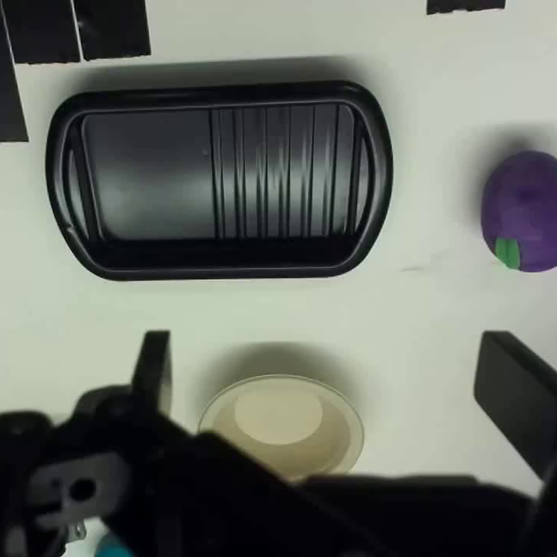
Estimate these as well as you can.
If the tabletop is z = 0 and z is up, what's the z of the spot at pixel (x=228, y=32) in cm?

0.0 cm

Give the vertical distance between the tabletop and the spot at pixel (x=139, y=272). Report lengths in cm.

2.0 cm

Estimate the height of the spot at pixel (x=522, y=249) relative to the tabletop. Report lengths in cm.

5.9 cm

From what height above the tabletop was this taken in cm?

43.2 cm

